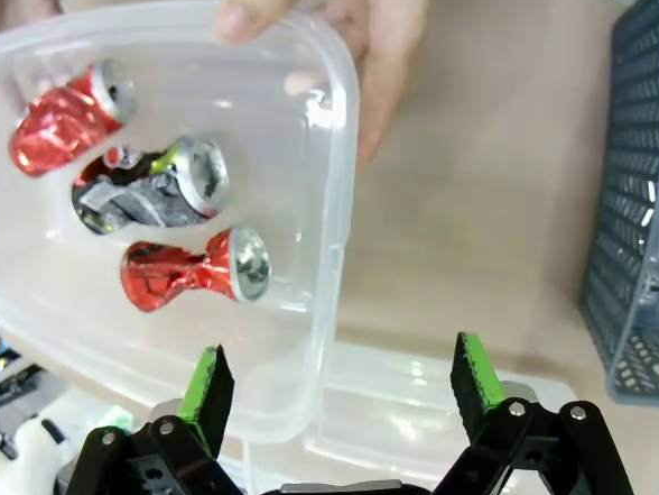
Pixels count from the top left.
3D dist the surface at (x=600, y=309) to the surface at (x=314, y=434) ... 338 mm
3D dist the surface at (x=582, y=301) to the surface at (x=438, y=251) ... 143 mm
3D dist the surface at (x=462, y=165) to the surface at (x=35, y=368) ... 2336 mm
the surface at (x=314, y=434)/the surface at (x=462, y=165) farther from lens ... the surface at (x=314, y=434)
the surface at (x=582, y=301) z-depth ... 316 mm
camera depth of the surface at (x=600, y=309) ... 266 mm
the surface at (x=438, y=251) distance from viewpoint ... 351 mm
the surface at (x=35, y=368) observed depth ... 1736 mm
